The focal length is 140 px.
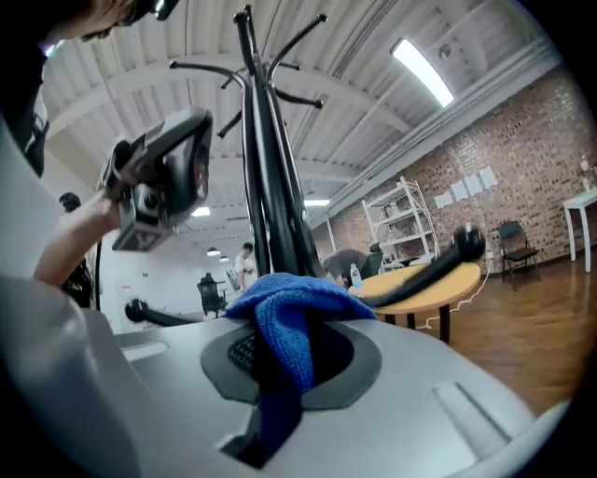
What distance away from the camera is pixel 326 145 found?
96.85 inches

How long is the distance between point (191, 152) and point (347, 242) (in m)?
4.754

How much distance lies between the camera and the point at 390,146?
254.1cm

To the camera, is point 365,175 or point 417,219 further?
point 365,175

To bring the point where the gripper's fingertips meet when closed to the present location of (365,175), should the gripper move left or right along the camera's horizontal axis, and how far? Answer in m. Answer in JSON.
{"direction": "right", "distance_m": 1.663}

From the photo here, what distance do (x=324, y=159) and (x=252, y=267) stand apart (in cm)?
270.4

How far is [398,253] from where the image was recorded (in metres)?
2.869

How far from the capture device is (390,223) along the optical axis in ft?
9.590

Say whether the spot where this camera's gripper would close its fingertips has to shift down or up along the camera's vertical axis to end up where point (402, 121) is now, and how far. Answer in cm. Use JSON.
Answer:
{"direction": "up", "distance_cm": 188.1}

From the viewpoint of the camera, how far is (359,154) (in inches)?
110.79

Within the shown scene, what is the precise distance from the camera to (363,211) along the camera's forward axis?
3.729 m

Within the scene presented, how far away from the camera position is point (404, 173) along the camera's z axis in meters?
2.419

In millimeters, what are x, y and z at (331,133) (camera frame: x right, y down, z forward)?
(637, -1858, 2164)

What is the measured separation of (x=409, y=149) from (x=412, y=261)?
7.237 feet

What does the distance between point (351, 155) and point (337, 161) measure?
0.346m

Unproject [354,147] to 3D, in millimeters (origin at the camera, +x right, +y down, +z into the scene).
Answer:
(1237, -1882, 2553)

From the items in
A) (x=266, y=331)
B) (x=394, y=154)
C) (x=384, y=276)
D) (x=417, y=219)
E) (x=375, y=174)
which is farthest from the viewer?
(x=375, y=174)

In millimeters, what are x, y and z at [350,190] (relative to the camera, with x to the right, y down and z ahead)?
(1546, -1302, 3782)

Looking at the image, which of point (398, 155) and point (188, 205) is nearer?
point (188, 205)

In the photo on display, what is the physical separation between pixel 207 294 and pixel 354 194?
4.981m

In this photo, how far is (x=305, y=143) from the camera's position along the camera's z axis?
2.348m

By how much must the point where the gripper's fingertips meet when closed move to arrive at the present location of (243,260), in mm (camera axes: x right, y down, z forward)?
(-903, 358, 2253)

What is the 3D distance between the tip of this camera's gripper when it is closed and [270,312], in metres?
0.033

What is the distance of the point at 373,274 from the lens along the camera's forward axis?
7.281 feet

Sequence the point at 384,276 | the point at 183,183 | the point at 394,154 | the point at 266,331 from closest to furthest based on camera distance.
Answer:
the point at 266,331 → the point at 183,183 → the point at 384,276 → the point at 394,154

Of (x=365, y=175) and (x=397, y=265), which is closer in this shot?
(x=397, y=265)

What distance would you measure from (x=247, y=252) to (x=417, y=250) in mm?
3388
